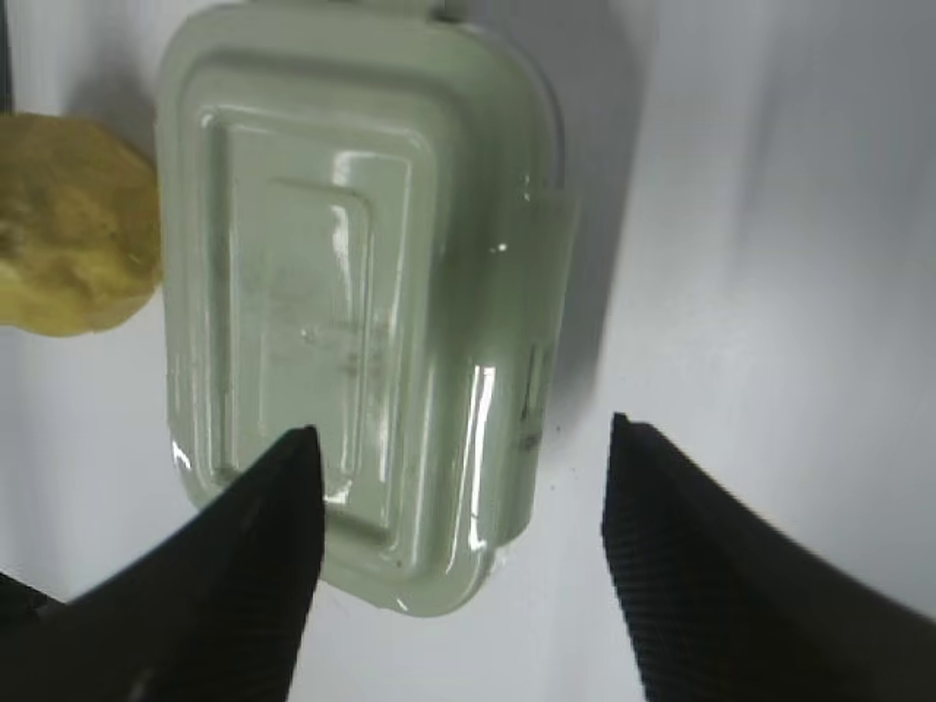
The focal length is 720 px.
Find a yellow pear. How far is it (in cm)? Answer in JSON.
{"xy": [79, 196], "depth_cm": 22.1}
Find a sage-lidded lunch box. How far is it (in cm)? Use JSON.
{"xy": [369, 211], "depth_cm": 15.6}
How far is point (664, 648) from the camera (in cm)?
9.4
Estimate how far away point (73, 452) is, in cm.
32.7
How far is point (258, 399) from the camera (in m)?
0.184
